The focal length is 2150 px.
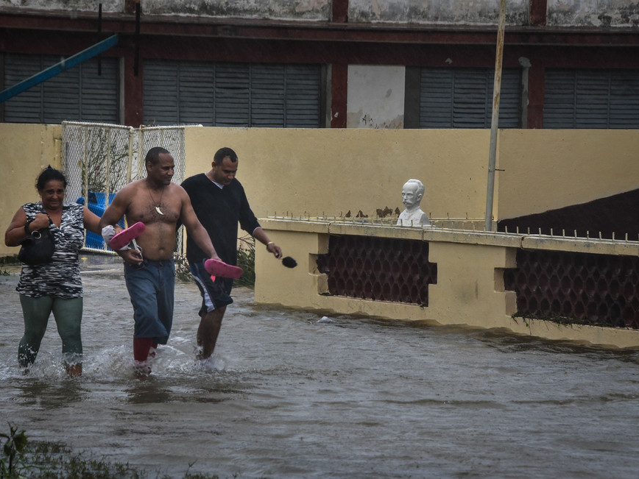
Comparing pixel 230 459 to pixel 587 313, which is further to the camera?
pixel 587 313

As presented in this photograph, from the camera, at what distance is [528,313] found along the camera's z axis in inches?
825

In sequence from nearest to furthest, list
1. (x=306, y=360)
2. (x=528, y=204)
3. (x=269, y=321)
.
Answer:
(x=306, y=360), (x=269, y=321), (x=528, y=204)

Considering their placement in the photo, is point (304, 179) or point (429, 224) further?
point (304, 179)

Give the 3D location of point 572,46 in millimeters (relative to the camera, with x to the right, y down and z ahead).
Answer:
(5662, -4319, 48092)

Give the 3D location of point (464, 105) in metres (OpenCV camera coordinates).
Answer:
(3.34, -3.08, 49.33)

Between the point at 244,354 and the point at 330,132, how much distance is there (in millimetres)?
15128

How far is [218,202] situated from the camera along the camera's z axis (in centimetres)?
1715

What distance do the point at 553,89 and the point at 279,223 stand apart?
24.7 metres

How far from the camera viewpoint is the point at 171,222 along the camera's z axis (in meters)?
15.8

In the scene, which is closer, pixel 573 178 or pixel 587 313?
pixel 587 313

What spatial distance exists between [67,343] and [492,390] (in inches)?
122

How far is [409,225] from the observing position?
2419 centimetres

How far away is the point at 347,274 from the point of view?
24299mm

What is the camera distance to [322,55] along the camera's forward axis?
4772 cm

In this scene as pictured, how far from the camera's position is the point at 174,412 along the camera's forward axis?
44.5 feet

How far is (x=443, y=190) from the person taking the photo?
1330 inches

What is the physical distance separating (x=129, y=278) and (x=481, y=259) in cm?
667

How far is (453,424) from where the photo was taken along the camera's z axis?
13.3m

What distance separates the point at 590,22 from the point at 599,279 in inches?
1132

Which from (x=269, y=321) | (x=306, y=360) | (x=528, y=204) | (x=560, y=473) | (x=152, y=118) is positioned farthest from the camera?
(x=152, y=118)

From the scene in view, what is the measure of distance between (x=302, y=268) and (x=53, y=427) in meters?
12.3

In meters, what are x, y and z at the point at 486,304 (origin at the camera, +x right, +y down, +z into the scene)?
(1.67, 0.65, 21.40)
